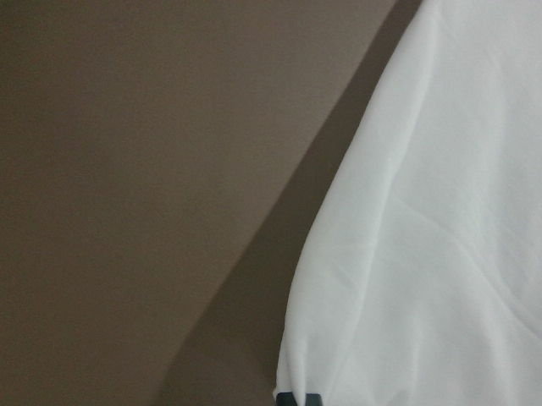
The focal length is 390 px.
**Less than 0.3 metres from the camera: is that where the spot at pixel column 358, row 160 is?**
Yep

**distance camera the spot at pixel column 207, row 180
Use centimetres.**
Somewhere near 18.0 centimetres.

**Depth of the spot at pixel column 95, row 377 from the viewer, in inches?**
It's roughly 6.3 inches from the lens.

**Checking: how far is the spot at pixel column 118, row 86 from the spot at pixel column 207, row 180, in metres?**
About 0.054 metres, straight-line.

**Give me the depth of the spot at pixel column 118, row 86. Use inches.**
The camera is 6.6 inches from the spot at pixel column 118, row 86.

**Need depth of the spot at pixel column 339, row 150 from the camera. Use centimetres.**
Looks like 20.7 centimetres.

